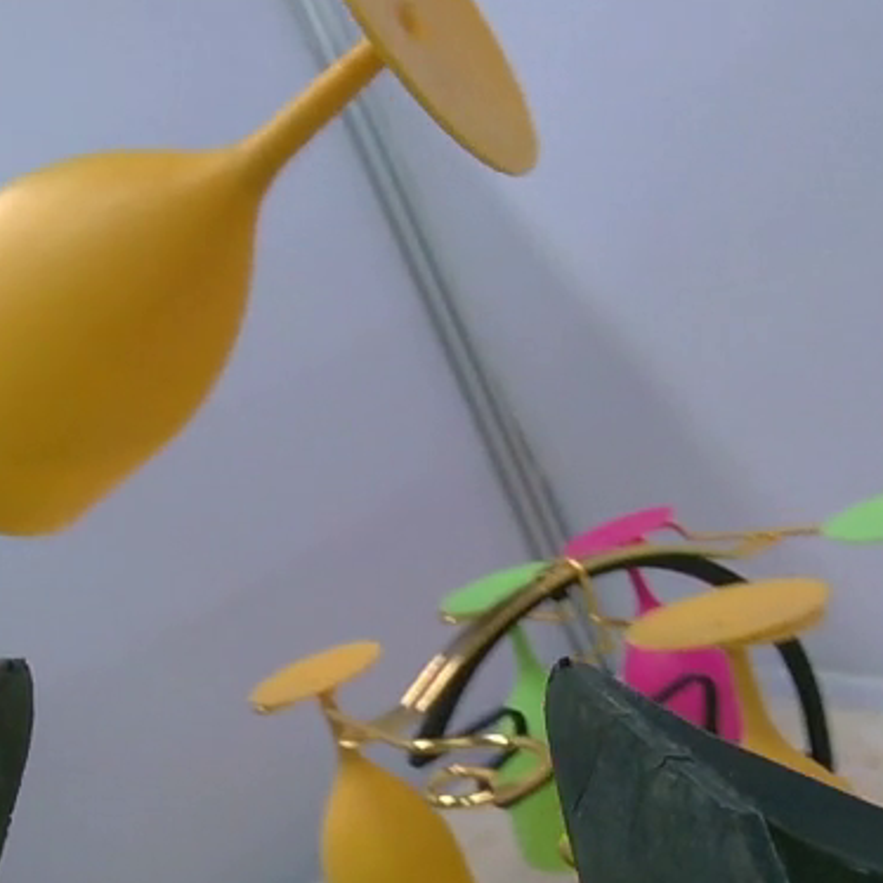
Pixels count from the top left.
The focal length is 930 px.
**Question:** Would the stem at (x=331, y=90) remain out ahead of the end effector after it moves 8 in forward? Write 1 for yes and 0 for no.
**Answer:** 0

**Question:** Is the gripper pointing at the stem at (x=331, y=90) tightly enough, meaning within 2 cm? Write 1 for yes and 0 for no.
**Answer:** 0

